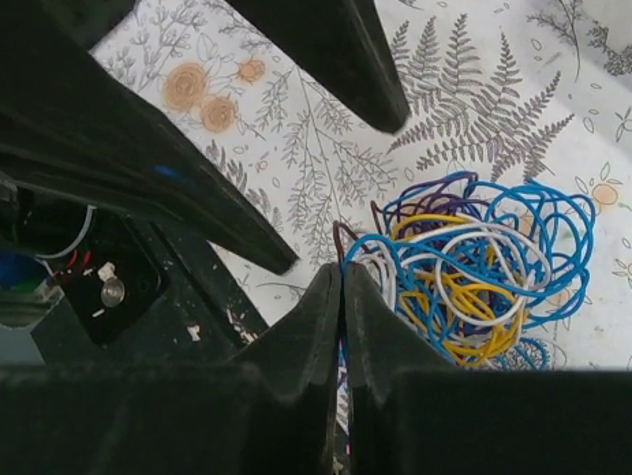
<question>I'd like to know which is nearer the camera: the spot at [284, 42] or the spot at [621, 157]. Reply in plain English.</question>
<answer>Pretty sure it's the spot at [284, 42].</answer>
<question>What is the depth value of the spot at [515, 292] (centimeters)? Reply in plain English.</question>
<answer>Roughly 23.5 centimetres.</answer>
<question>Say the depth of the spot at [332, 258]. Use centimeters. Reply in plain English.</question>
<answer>About 33.4 centimetres.</answer>
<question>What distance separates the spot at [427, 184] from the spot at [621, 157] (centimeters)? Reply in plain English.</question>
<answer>~10.7 centimetres</answer>
